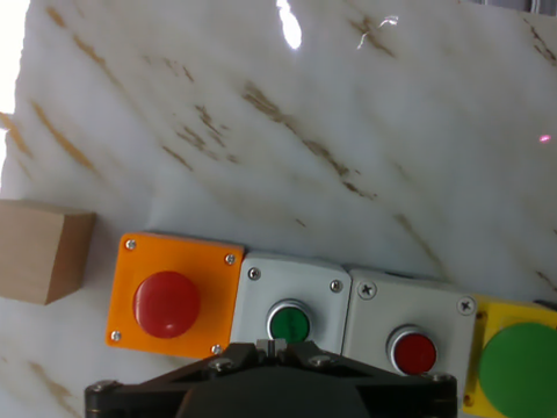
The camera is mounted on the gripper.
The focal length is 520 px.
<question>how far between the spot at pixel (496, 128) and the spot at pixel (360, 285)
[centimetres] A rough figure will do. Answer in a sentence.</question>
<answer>The segment joining the spot at pixel (496, 128) and the spot at pixel (360, 285) has a length of 18 cm.</answer>
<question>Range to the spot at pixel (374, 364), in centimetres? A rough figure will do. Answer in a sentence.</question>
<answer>Seen from the camera, the spot at pixel (374, 364) lies at a depth of 32 cm.</answer>
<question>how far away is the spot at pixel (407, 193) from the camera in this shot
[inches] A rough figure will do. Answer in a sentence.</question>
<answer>From the viewpoint of this photo, the spot at pixel (407, 193) is 16 in away.</answer>
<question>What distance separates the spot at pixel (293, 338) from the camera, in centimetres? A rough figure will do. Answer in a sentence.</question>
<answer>The spot at pixel (293, 338) lies at roughly 31 cm from the camera.</answer>
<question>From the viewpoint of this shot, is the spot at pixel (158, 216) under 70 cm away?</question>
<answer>Yes</answer>
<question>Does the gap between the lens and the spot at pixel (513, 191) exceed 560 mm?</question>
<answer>No</answer>
